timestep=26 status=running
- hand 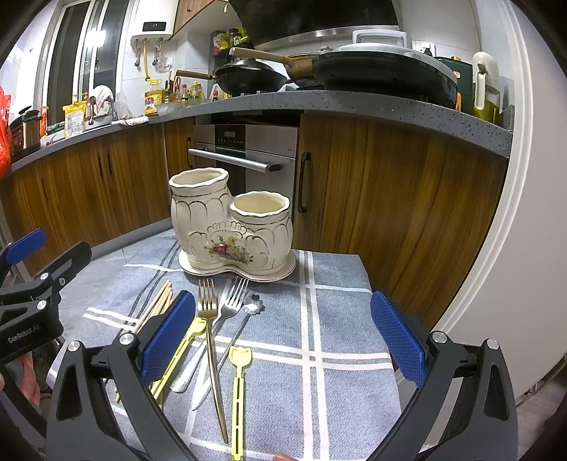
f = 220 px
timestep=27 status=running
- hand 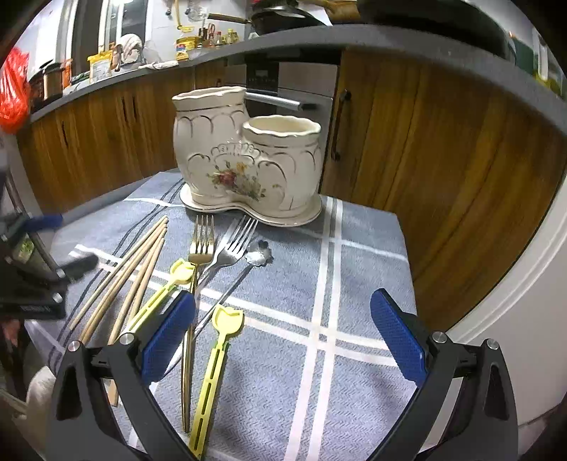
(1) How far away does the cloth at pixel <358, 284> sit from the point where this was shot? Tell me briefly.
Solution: About 0.206m.
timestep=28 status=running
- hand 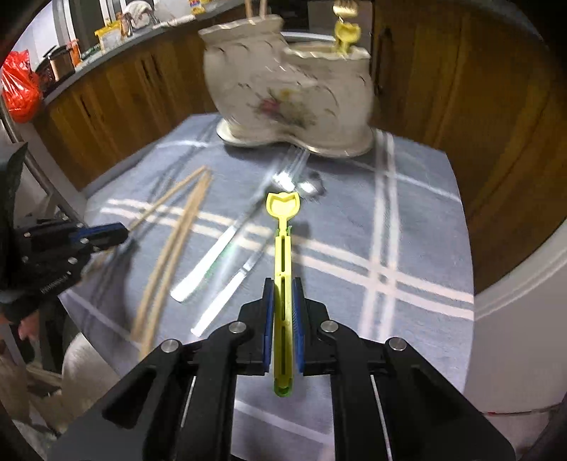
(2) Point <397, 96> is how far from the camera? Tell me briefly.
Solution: The camera is 0.305m from point <397, 96>.
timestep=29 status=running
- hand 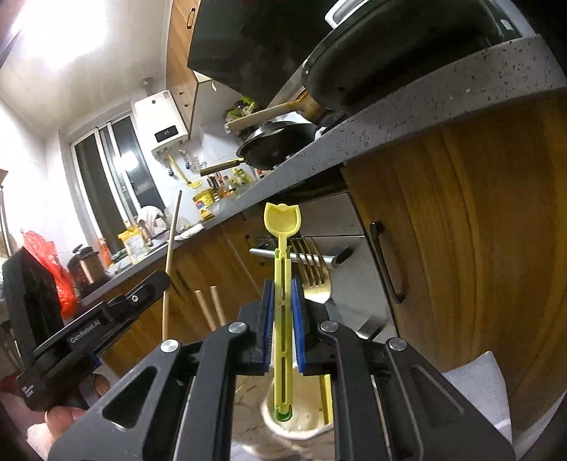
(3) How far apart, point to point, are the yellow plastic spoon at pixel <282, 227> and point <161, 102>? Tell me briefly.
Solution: About 2.000m, straight-line.
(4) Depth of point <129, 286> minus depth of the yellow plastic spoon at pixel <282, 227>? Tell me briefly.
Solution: Something like 0.870m.
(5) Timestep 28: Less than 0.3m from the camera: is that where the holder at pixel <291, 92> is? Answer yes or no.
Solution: yes
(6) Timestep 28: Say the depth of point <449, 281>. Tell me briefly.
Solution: It's roughly 0.137m from the lens.
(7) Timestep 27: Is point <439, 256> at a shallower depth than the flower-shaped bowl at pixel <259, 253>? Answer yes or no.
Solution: no
